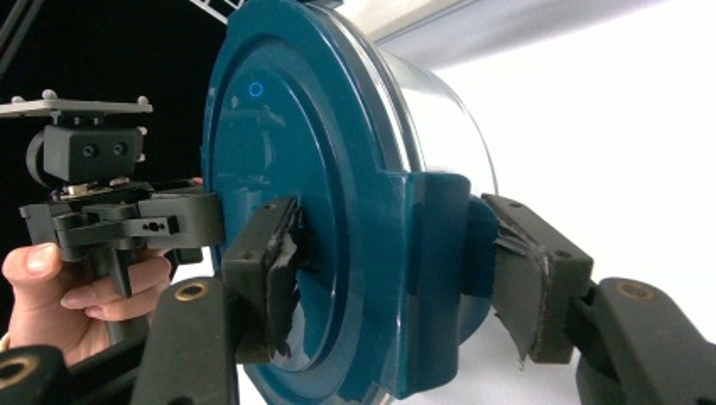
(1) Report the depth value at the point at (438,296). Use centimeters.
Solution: Roughly 7.2 centimeters.
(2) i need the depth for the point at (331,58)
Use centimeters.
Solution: 8.2 centimeters or so.
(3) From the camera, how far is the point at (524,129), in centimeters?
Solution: The depth is 16.4 centimeters.
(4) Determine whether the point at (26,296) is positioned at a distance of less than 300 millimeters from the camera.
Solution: yep
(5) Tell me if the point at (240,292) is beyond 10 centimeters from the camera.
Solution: nope
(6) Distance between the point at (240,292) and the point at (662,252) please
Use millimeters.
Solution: About 124 millimeters.
